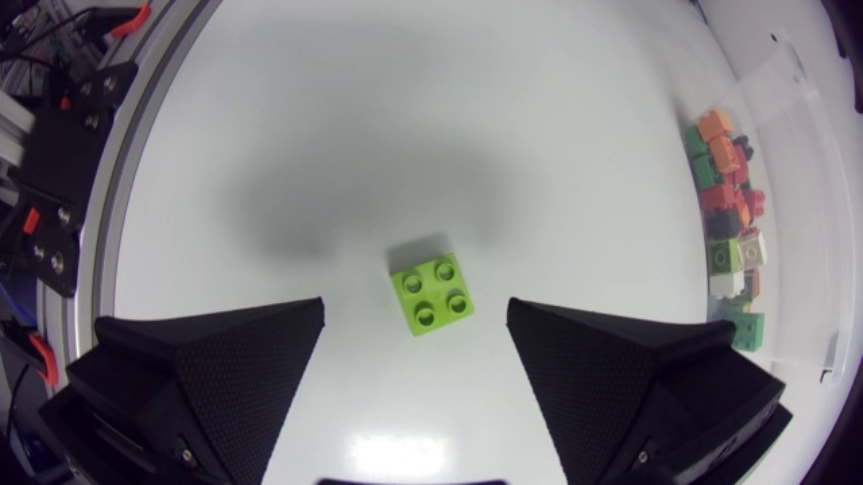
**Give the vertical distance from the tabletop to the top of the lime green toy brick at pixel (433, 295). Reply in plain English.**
Its top is 1in up.

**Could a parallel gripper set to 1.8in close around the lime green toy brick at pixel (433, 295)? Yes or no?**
Yes.

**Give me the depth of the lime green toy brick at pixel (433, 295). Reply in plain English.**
That's 6in.

